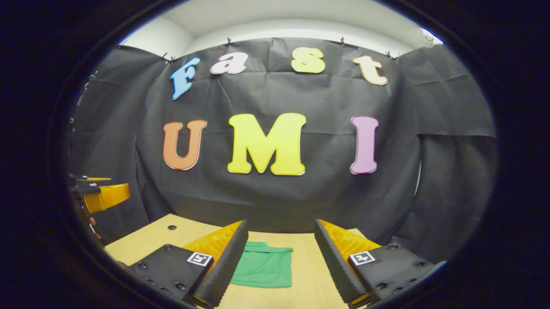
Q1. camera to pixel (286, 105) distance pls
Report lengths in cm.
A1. Depth: 64.1 cm.

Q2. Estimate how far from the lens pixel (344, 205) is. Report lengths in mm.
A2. Looks like 611 mm.

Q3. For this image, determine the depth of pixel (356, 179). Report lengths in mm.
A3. Roughly 601 mm from the viewpoint.

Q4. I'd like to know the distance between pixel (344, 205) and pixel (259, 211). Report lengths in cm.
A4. Looks like 42.4 cm.

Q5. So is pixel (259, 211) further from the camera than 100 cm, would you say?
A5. No

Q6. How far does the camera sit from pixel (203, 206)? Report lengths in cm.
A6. Its depth is about 65.0 cm.

